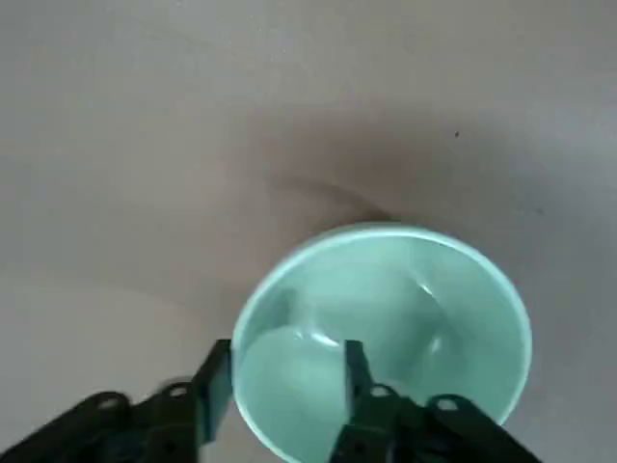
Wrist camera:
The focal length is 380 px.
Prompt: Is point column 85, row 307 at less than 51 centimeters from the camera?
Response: yes

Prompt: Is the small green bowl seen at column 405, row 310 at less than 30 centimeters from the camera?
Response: yes

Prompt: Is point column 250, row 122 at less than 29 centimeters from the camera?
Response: yes

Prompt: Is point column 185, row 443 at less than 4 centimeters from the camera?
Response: no

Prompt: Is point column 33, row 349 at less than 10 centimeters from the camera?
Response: no

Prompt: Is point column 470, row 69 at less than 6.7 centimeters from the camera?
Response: no

